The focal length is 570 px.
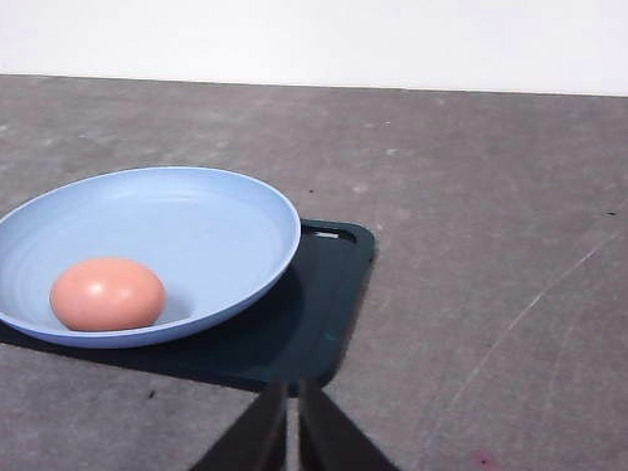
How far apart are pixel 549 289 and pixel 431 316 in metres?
0.080

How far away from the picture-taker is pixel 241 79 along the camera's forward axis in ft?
2.424

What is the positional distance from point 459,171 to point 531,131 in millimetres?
126

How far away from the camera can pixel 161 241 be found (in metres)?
0.389

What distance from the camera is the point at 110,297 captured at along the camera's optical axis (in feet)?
0.920

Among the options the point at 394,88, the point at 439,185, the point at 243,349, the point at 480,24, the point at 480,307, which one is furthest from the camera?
the point at 394,88

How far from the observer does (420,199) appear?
45.6 cm

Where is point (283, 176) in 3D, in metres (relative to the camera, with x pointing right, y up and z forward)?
(-0.026, 0.051, 0.498)

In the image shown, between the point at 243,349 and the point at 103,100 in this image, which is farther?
the point at 103,100

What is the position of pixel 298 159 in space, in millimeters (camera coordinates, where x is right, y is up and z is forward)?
(-14, 71, 531)

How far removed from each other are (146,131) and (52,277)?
0.283 meters

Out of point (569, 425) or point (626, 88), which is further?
point (626, 88)

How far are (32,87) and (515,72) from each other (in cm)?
60.4

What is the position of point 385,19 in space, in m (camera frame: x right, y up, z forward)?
(0.082, 0.247, 0.669)

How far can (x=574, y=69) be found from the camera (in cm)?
65.8

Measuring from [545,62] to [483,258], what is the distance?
37.7cm

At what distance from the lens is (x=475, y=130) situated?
58.3cm

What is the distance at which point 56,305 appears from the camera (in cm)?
28.6

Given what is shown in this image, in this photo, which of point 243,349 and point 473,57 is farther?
point 473,57

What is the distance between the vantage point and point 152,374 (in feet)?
0.954

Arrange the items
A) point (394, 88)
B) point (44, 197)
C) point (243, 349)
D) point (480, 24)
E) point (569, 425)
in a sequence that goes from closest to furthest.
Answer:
point (569, 425) < point (243, 349) < point (44, 197) < point (480, 24) < point (394, 88)

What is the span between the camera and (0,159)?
0.539 metres

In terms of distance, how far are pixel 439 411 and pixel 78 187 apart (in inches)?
11.61
